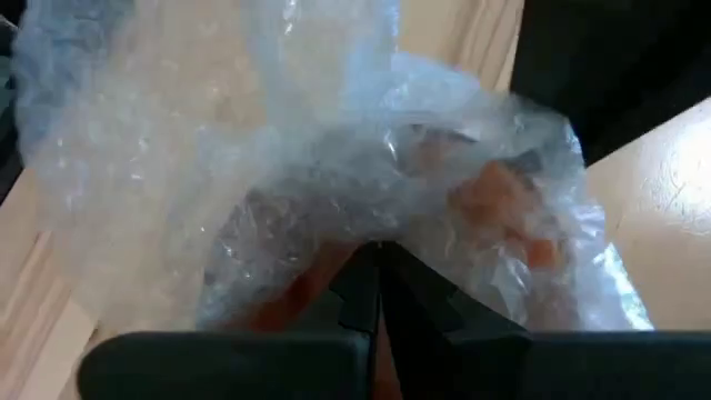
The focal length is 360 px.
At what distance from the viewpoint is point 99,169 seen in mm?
143

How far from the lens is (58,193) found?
0.14 meters

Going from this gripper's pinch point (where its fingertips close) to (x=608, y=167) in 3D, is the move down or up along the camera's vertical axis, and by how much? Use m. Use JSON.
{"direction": "up", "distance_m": 0.035}

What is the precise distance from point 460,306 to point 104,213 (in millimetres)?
143

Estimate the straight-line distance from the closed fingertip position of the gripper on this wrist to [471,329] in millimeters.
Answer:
52

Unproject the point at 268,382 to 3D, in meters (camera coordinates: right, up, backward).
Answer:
(-0.009, -0.018, -0.036)

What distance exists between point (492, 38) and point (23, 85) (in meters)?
0.19

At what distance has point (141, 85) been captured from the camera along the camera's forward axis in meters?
0.15

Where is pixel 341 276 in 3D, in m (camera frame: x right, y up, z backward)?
(-0.003, -0.017, -0.080)

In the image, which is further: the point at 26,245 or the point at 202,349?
the point at 26,245

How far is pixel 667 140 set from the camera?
0.18 meters

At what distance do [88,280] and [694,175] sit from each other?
28.6 cm

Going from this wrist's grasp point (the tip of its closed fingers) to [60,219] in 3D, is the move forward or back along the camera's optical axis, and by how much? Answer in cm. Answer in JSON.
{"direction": "forward", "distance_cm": 3.3}

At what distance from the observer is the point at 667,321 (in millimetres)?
177

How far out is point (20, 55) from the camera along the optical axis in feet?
0.45

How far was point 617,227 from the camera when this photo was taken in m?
0.17

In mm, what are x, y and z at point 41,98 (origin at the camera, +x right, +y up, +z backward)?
(-121, 40, -137)

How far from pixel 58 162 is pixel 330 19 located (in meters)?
0.12

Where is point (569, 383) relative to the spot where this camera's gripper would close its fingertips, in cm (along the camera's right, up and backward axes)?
(1.2, -0.1, 7.2)

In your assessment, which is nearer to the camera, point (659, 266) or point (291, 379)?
point (291, 379)

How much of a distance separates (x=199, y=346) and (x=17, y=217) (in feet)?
0.51

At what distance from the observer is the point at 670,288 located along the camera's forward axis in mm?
177

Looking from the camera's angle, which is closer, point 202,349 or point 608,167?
point 202,349

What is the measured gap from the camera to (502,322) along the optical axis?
0.201ft

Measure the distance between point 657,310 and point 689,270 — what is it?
2.7cm
